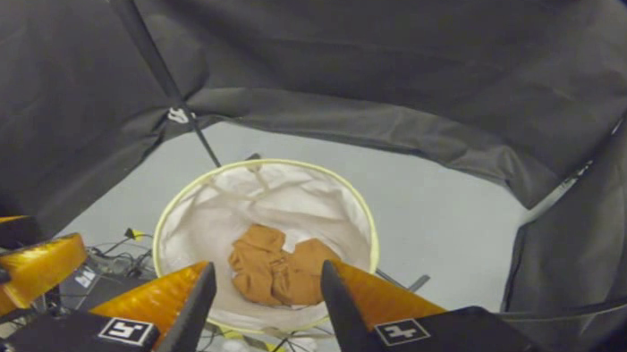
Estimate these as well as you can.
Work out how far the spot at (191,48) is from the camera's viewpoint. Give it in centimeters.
about 76.4 cm
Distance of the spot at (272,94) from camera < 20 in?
no
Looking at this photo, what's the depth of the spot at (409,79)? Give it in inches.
about 29.5 in
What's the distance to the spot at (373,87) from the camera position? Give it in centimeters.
about 83.2 cm
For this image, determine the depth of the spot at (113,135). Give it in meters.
about 0.903 m
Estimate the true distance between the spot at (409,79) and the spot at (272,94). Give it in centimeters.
about 49.4 cm
